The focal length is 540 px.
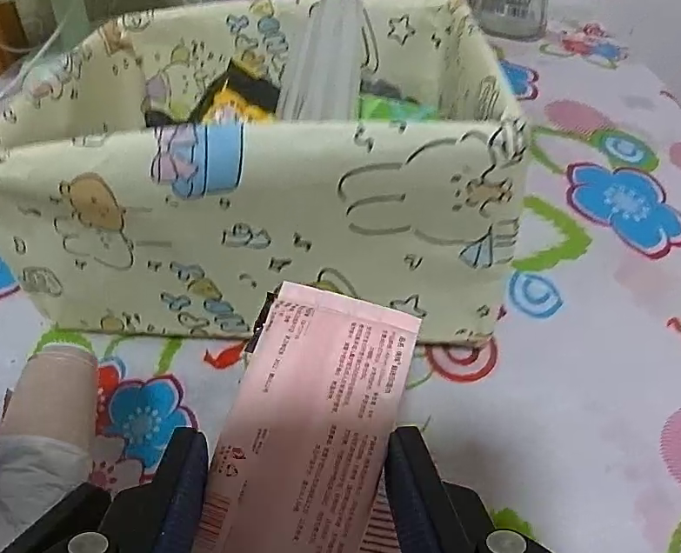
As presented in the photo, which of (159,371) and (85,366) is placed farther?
(159,371)

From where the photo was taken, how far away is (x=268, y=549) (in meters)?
0.10

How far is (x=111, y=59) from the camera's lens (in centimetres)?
25.2

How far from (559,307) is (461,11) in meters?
0.14

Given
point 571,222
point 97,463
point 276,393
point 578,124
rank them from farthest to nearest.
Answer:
point 578,124 → point 571,222 → point 97,463 → point 276,393

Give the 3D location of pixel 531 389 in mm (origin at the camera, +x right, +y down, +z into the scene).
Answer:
(74, 42, 193)

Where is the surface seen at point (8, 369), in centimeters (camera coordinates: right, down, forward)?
(-15.2, 4.1, 21.0)

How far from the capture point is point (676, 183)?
289 mm

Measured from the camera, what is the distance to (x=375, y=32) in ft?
0.84

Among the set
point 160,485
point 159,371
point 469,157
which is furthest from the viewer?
point 159,371

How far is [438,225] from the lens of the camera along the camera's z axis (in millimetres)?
162

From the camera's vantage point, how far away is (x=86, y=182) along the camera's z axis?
0.494ft

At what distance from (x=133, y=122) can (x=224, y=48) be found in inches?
2.59

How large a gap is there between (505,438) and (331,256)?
0.09 metres

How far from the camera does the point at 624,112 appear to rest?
353 millimetres

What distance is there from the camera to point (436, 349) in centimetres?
20.9

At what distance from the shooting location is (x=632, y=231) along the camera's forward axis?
0.26 meters

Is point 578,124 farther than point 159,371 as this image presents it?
Yes

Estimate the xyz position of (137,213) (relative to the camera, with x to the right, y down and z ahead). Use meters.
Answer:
(-0.063, -0.020, 0.159)

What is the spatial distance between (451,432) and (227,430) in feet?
0.31

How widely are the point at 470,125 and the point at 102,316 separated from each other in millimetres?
160

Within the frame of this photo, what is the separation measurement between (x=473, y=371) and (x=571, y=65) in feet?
1.13

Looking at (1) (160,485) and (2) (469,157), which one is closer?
(1) (160,485)
